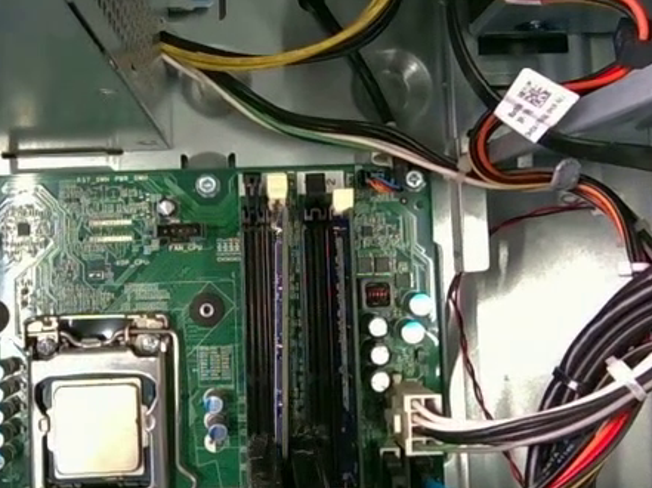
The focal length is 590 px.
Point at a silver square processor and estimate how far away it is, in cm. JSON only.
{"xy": [93, 436], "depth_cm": 19.6}
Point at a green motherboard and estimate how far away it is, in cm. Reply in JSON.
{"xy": [271, 295], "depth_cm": 19.4}
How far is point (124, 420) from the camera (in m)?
0.20
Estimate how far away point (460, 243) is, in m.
0.21
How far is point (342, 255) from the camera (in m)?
0.19
